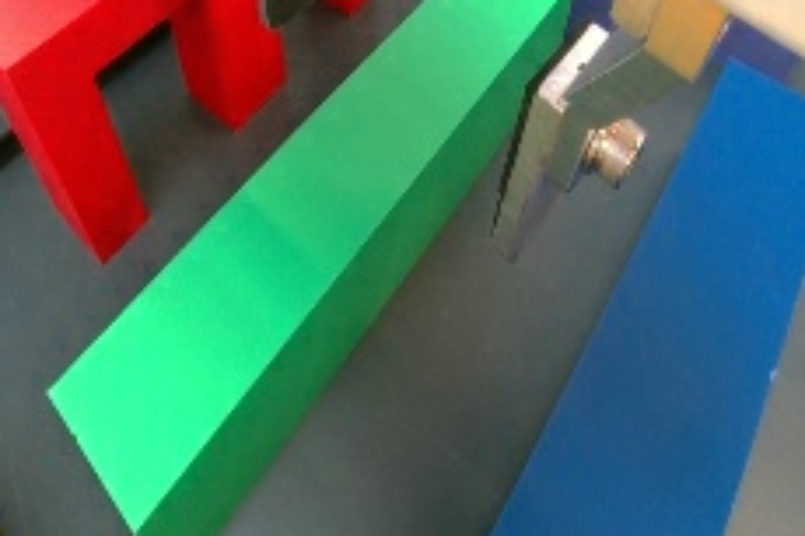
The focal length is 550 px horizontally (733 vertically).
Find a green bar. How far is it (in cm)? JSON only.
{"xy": [187, 397], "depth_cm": 12.8}
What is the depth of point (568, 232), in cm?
19.2
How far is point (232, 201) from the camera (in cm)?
15.5
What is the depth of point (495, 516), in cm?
14.8
